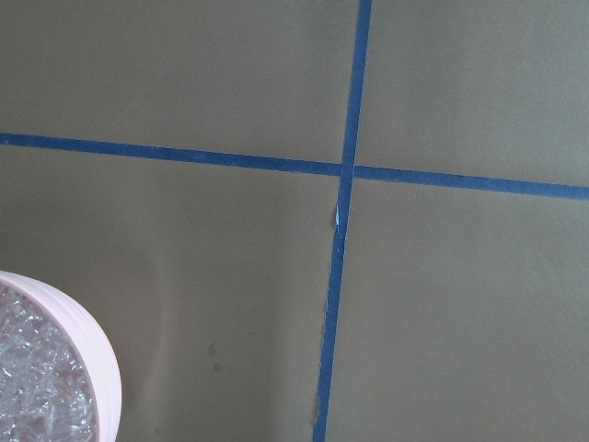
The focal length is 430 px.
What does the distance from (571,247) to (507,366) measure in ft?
0.348

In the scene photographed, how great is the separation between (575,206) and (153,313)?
349mm

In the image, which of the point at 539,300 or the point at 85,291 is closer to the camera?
the point at 539,300

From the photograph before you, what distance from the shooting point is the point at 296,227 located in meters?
0.346

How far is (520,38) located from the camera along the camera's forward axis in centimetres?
33.7

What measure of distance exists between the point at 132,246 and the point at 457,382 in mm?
285

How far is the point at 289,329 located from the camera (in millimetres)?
345

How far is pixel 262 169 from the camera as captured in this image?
1.144 feet

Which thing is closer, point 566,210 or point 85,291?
point 566,210

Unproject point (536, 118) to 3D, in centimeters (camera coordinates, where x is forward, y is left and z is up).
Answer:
(33.6, -19.0, 8.0)

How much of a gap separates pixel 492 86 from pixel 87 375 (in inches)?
13.94

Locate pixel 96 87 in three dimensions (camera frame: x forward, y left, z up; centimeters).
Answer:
(35.8, 16.8, 11.2)

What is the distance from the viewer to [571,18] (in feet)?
1.099

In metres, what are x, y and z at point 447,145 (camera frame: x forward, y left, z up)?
(0.340, -0.121, 0.059)

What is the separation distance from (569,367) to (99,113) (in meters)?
0.432

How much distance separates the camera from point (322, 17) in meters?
0.347

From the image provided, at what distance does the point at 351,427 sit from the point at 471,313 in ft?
0.435

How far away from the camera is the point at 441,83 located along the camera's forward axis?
34.0cm

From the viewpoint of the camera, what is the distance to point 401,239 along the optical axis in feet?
1.118

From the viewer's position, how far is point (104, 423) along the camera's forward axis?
0.258m
